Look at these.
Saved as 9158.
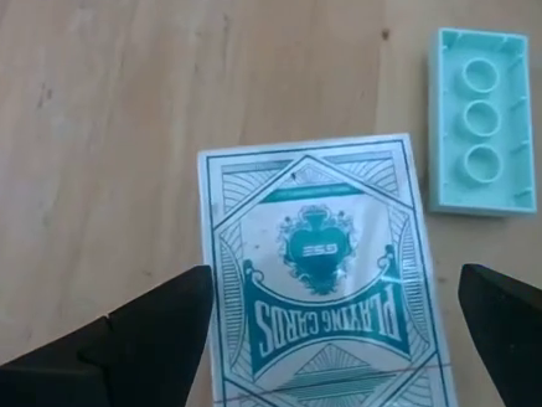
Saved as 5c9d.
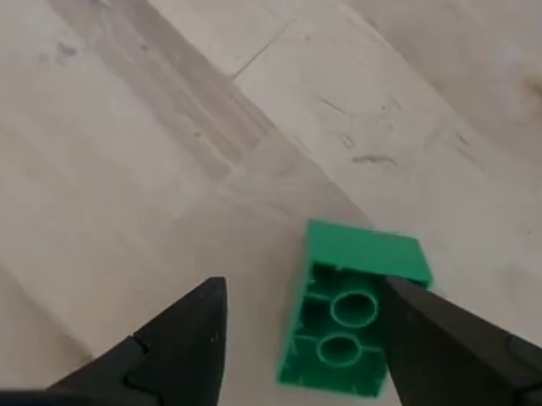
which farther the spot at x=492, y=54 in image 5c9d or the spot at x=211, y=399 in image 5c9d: The spot at x=492, y=54 in image 5c9d
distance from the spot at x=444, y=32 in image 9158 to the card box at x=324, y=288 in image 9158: 9.7 centimetres
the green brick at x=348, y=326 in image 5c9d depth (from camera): 13.5 centimetres
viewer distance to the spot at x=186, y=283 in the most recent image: 15.4 centimetres
